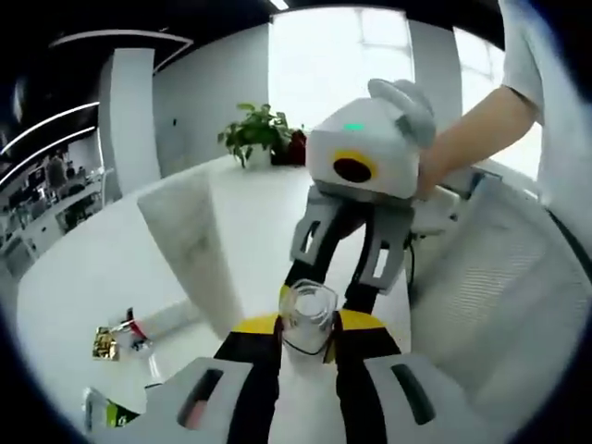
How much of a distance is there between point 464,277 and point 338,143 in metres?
0.212

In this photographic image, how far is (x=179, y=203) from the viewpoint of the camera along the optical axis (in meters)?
0.105

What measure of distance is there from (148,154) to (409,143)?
3138 millimetres

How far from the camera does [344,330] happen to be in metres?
0.082

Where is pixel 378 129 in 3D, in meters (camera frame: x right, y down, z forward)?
(0.041, -0.048, 0.088)

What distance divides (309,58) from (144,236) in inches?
97.67

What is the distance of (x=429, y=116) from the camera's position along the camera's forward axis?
0.272 ft

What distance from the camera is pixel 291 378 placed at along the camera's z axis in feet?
0.504

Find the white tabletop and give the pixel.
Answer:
(83, 268)

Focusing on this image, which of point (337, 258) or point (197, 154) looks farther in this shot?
point (197, 154)

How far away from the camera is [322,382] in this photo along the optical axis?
0.149m

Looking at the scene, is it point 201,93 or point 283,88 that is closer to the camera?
point 283,88

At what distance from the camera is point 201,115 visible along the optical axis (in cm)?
237.3

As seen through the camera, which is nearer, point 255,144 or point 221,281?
point 221,281

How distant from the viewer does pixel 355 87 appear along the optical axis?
1.810 metres

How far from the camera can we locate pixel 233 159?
4.196ft

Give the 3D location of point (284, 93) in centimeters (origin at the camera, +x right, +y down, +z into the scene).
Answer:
(-19.8, -159.4, 206.2)

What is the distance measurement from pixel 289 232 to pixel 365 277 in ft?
0.958
